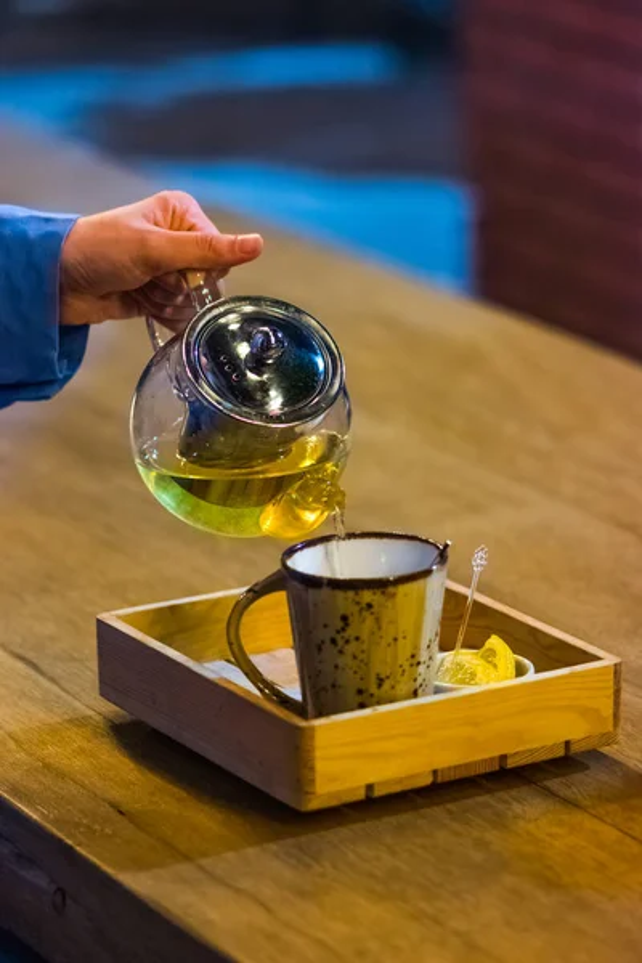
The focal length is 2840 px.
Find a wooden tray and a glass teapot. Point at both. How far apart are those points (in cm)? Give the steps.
Wooden tray: pixel (363, 742), depth ≈ 144.8 cm
Glass teapot: pixel (243, 419), depth ≈ 150.9 cm
Gap in the image plane ≈ 17.7 cm
Depth gap = 150.9 - 144.8 = 6.1 cm
Total distance = √(gap in the image plane² + depth gap²) = √(17.7² + 6.1²) = 18.7 cm
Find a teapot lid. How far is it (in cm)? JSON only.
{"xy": [262, 360], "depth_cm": 153.3}
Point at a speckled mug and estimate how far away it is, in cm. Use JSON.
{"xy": [355, 620], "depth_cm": 145.5}
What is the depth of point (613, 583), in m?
1.829
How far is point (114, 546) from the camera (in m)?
1.924
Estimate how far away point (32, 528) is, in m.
1.976
